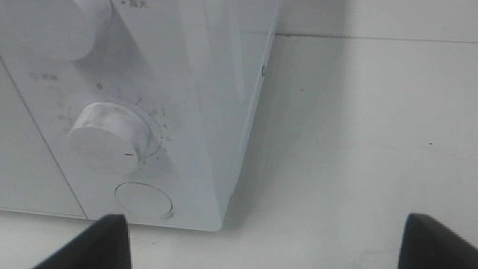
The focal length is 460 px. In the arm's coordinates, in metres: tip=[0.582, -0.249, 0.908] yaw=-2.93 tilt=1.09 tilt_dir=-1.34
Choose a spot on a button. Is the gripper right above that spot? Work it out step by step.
Button: pixel (143, 199)
Where the gripper would land: below the image
Error right in the image: about -0.074 m
Error up in the image: about 0.102 m
Image right, in the arm's axes = (cos(yaw), sin(yaw)) = (cos(-2.93), sin(-2.93)) = (-0.978, -0.210)
Image up, in the arm's axes = (-sin(yaw), cos(yaw)) = (0.210, -0.978)
Move = error right * image right + error up * image up = -0.074 * (-0.978, -0.210) + 0.102 * (0.210, -0.978) = (0.094, -0.084) m
New position = tip + move = (0.582, -0.249) + (0.094, -0.084) = (0.676, -0.333) m
Distance to move = sqrt(0.094^2 + (-0.084)^2) = 0.126 m
Lined up (within 0.02 m)? 0.126 >= 0.02, so no
